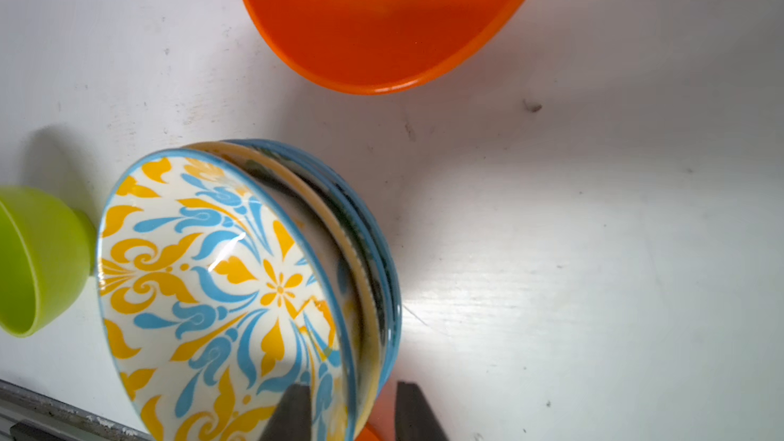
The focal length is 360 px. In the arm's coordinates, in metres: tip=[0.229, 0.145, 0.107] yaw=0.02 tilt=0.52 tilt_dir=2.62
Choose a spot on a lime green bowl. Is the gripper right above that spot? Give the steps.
Lime green bowl: pixel (27, 238)
Going straight down, the gripper lands at: (359, 391)
Offset right in the picture ≈ -0.262 m
Offset up in the picture ≈ -0.006 m, after correcting for the viewing angle (in raw pixels, the point is above the landing spot)
Picture right, in the arm's axes = (cos(yaw), sin(yaw)) = (cos(0.02), sin(0.02)) = (1.000, 0.020)
Picture up, in the arm's axes = (-sin(yaw), cos(yaw)) = (-0.020, 1.000)
Move = offset right * picture right + offset up * picture up = -0.262 * (1.000, 0.020) + (-0.006) * (-0.020, 1.000) = (-0.262, -0.011) m
Goal = tip + move = (0.229, 0.145) + (-0.262, -0.011) = (-0.033, 0.134) m
Distance to move = sqrt((-0.262)^2 + (-0.011)^2) = 0.262 m
Lined up (within 0.02 m)? 0.262 >= 0.02, so no
